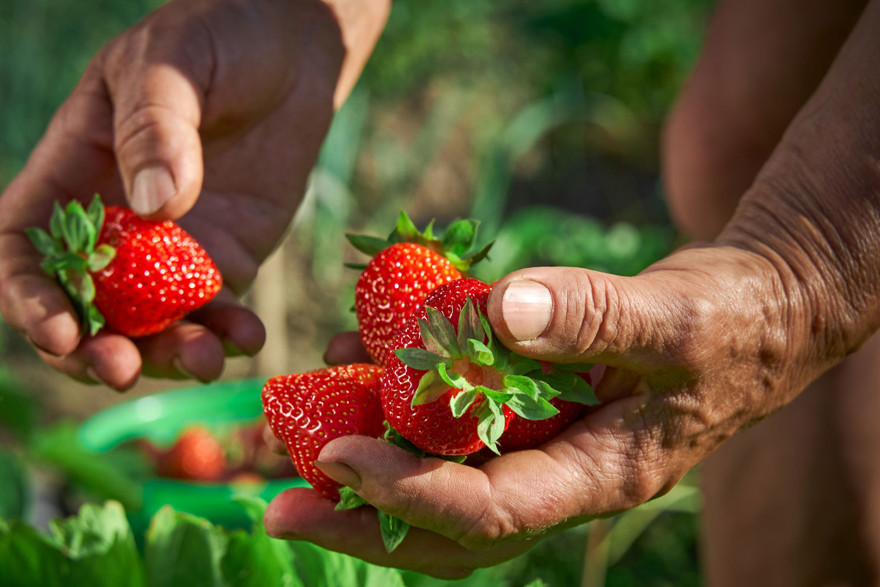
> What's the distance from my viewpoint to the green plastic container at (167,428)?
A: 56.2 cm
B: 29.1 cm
A
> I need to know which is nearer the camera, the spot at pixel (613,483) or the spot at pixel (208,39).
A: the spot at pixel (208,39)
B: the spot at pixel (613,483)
B
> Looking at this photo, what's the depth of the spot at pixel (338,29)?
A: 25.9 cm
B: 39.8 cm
B
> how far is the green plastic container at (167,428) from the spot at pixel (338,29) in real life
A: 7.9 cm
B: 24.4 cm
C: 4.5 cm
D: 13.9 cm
B
